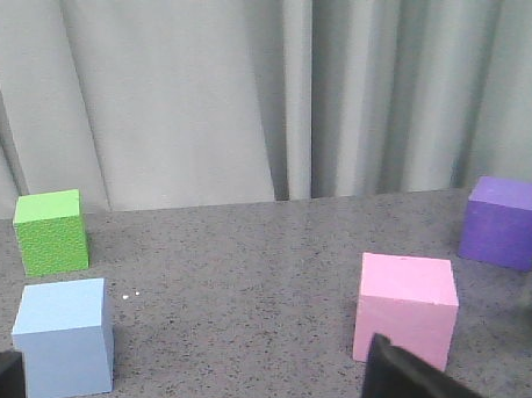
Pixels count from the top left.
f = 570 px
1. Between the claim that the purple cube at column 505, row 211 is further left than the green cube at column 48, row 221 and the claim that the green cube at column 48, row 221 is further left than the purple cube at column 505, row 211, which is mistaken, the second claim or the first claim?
The first claim
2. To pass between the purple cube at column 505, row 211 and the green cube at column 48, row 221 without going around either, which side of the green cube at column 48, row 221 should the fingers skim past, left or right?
Right
